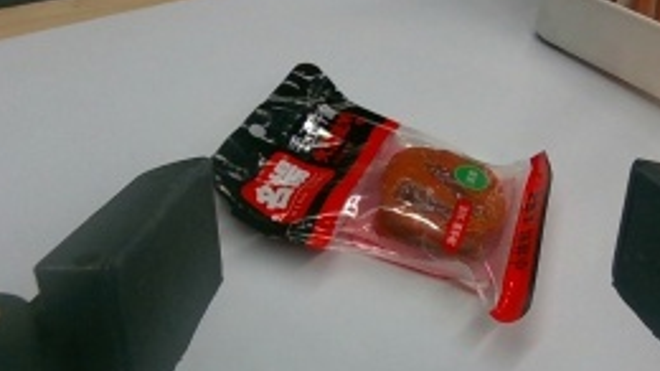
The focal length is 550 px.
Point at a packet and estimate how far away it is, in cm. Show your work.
Location: (336, 179)
Endpoints: (237, 130), (539, 245)
Apparent span = sqrt((539 - 237)**2 + (245 - 130)**2) = 323 px
Actual span ~ 14.9 cm
Distance = focal length * actual span / apparent span = 550 * 14.9 / 323 = 25.4 cm
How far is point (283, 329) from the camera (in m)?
0.208
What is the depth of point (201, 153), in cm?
27.1
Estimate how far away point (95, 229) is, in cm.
7.4
